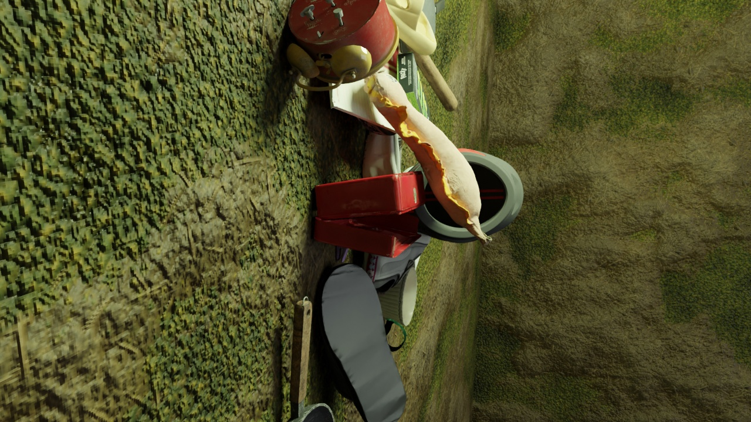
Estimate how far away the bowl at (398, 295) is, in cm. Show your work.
Edge pixels: (411, 266), (405, 326)
True span across the line of sight ≈ 11.8 cm
Span in the image = sqrt((411 - 405)^2 + (326 - 266)^2) = 60 px
Focal length ≈ 540 px
Depth = focal length * true span / span in the image = 540 * 11.8 / 60 = 106.2 cm
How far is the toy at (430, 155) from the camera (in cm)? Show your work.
Edge pixels: (378, 70), (490, 239)
True span across the line of sight ≈ 28.7 cm
Span in the image = sqrt((490 - 378)^2 + (239 - 70)^2) = 203 px
Depth = focal length * true span / span in the image = 540 * 28.7 / 203 = 76.3 cm
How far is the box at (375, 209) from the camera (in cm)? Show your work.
Edge pixels: (315, 200), (424, 200)
True span across the line of sight ≈ 15.6 cm
Span in the image = 424 - 315 = 109 px
Depth = focal length * true span / span in the image = 540 * 15.6 / 109 = 77.3 cm
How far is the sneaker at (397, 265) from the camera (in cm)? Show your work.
Edge pixels: (365, 264), (430, 239)
True span across the line of sight ≈ 12.8 cm
Span in the image = sqrt((430 - 365)^2 + (264 - 239)^2) = 70 px
Depth = focal length * true span / span in the image = 540 * 12.8 / 70 = 98.7 cm
